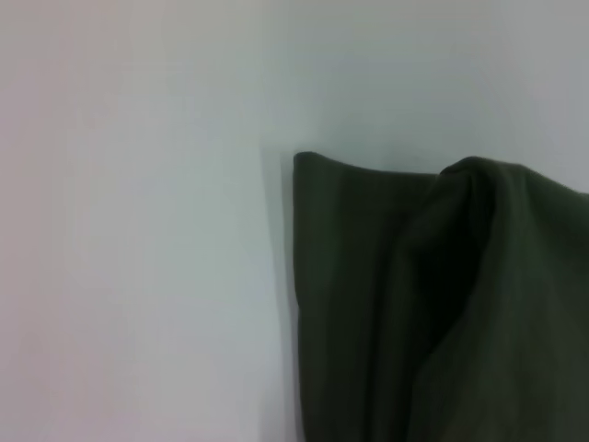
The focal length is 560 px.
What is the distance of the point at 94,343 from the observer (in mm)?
188

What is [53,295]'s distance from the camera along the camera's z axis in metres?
0.187

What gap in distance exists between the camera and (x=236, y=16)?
0.248 metres

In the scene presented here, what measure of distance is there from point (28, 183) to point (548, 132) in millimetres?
255

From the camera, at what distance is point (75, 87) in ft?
0.692

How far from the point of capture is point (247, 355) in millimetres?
207

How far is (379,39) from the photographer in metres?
0.277

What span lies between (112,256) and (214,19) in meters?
0.113

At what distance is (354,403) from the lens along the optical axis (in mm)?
219

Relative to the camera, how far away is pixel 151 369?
19.2cm

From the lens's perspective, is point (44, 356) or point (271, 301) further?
point (271, 301)

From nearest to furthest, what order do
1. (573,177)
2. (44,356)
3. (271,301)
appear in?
(44,356), (271,301), (573,177)

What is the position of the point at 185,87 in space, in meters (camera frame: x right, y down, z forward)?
(-0.042, -0.056, 0.228)

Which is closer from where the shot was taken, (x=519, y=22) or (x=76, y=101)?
(x=76, y=101)

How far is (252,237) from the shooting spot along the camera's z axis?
221 mm

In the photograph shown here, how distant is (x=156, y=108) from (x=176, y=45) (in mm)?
31

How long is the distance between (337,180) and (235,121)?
1.95 inches

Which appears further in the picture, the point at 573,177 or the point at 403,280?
the point at 573,177

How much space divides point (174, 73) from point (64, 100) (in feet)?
0.145

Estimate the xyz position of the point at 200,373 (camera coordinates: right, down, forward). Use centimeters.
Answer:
(-3.1, 5.3, 19.9)

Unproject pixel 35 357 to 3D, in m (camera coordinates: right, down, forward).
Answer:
(-0.080, 0.042, 0.180)

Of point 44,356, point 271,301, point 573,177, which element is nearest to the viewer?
point 44,356

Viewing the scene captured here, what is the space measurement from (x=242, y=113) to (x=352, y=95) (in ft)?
0.187
